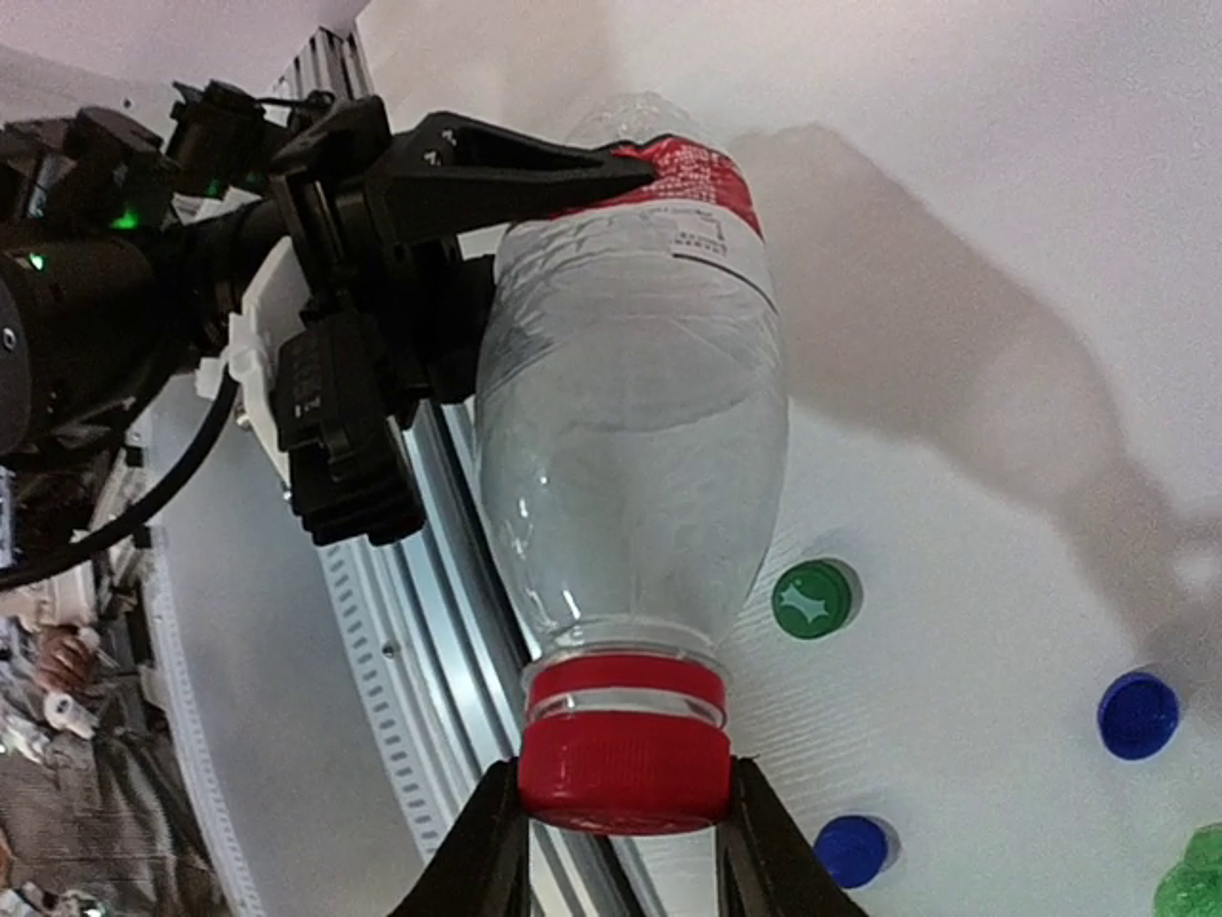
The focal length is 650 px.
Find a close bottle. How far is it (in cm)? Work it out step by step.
Location: (634, 409)
Opposite edges: (480, 465), (783, 465)
Apparent size = 783 − 480 = 303 px
Physical size ≈ 6.1 cm
Distance = focal length × physical size / apparent size = 650 × 6.1 / 303 = 13.1 cm
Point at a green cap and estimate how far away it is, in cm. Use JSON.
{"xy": [812, 597], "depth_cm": 23.2}
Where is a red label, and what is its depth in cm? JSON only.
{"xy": [694, 172], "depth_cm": 16.7}
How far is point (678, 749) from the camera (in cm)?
8.4
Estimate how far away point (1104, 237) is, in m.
0.188
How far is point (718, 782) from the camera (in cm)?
8.4
